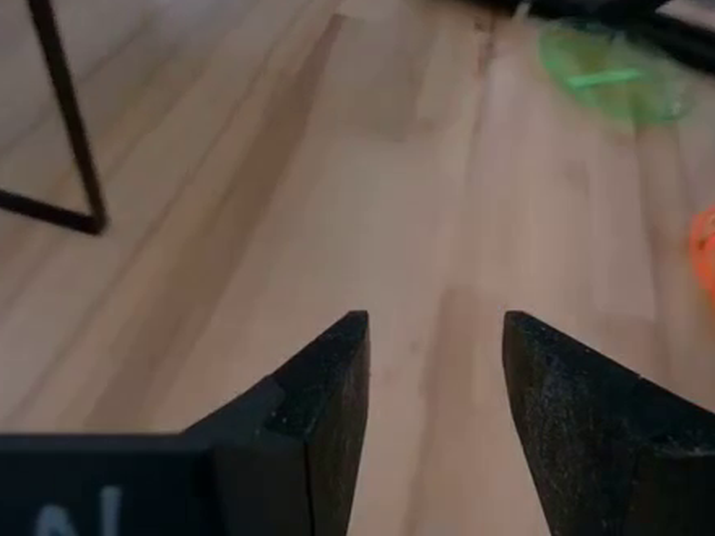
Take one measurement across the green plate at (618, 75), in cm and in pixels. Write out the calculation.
Real size: about 15.6 cm
Opposite edges: (540, 41), (689, 108)
Size in the image = sqrt((689 - 540)^2 + (108 - 41)^2) = 163 px
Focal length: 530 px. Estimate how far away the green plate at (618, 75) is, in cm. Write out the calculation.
Distance from the camera = focal length * real size / size in the image = 530 * 15.6 / 163 = 50.7 cm
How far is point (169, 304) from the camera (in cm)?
25.7
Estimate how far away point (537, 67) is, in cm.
48.0
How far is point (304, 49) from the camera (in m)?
0.416
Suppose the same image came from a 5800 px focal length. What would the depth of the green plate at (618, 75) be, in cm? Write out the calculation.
Distance from the camera = focal length * real size / size in the image = 5800 * 15.6 / 163 = 555.1 cm
